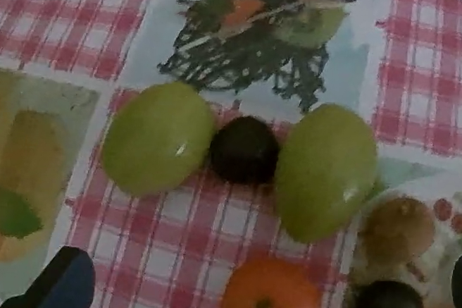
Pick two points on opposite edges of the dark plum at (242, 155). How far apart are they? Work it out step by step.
Real size ≈ 2.9 cm
Opposite edges: (236, 184), (252, 116)
Size in the image = sqrt((252 - 236)^2 + (184 - 116)^2) = 70 px
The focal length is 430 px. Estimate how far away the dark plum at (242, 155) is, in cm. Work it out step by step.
Depth = focal length * real size / size in the image = 430 * 2.9 / 70 = 17.8 cm
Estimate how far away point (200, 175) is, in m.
0.191
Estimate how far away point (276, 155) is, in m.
0.175
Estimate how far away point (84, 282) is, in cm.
9.8
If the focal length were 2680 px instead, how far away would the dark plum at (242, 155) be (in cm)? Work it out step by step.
Depth = focal length * real size / size in the image = 2680 * 2.9 / 70 = 111.0 cm
